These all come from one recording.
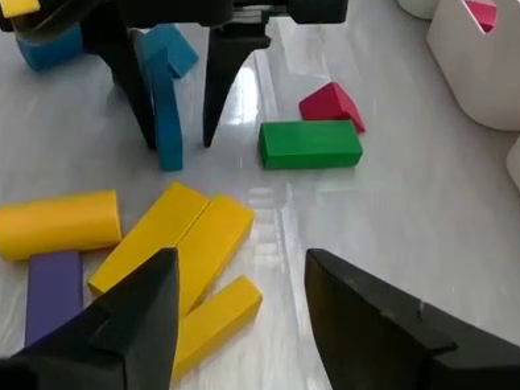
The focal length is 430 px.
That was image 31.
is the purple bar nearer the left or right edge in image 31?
Left
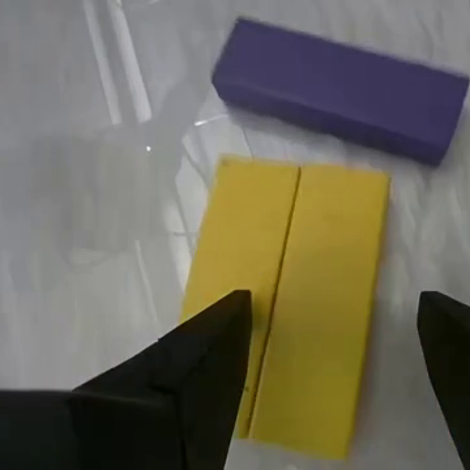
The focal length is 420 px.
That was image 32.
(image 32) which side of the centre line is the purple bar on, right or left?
Right
